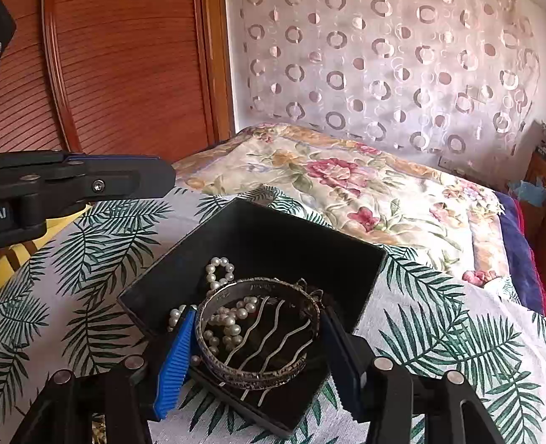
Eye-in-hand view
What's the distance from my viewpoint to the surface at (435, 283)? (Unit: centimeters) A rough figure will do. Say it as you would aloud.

twenty centimetres

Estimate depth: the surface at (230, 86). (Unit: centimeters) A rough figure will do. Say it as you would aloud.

two hundred two centimetres

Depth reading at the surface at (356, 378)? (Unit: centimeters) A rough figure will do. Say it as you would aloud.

seven centimetres

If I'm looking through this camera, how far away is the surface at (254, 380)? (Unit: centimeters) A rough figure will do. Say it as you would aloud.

nine centimetres

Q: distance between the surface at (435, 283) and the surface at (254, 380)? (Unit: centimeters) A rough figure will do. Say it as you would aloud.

twenty centimetres

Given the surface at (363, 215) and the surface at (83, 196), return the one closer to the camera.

the surface at (83, 196)

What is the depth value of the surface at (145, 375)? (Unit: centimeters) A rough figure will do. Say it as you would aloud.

six centimetres

